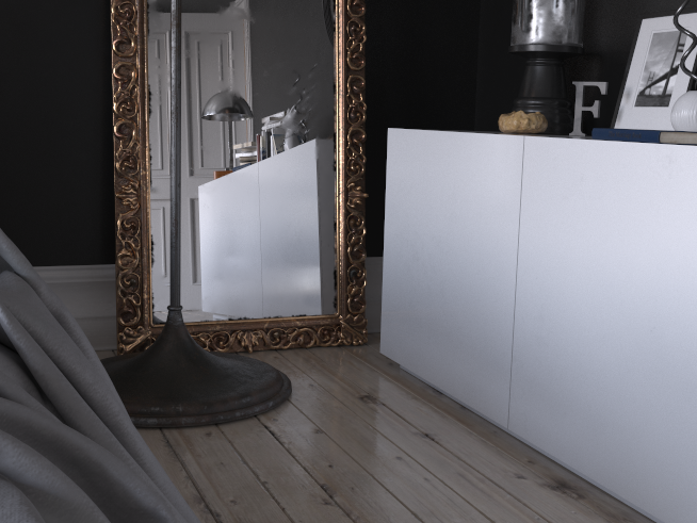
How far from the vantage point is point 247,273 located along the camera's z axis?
3.68 meters

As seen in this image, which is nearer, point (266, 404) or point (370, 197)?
point (266, 404)

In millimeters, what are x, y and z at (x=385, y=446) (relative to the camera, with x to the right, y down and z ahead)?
(104, 524, 2668)

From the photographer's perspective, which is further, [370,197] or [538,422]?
[370,197]

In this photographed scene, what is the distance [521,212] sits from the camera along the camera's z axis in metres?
2.60

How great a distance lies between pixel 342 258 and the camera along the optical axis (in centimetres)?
379

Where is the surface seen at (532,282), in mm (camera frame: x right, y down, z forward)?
(502, 58, 2560)

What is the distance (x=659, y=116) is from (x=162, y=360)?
1733 millimetres

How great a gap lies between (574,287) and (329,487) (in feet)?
2.62

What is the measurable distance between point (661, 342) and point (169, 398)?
4.85 feet

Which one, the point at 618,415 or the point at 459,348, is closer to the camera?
the point at 618,415

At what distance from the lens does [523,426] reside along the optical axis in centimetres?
262

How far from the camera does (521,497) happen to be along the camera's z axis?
233 cm

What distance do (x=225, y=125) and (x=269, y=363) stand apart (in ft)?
3.01

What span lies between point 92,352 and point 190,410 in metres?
1.34

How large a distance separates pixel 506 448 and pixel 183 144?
5.54ft

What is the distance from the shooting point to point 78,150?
11.7ft

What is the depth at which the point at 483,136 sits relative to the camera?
2785 mm

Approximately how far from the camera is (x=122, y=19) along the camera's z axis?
11.2ft

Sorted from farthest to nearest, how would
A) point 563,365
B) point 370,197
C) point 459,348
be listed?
point 370,197, point 459,348, point 563,365

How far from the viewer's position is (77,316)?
3.62 m

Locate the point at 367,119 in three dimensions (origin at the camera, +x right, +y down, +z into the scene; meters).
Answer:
(0.08, -0.59, 3.96)

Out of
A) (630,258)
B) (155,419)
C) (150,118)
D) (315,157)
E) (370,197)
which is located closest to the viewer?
(630,258)
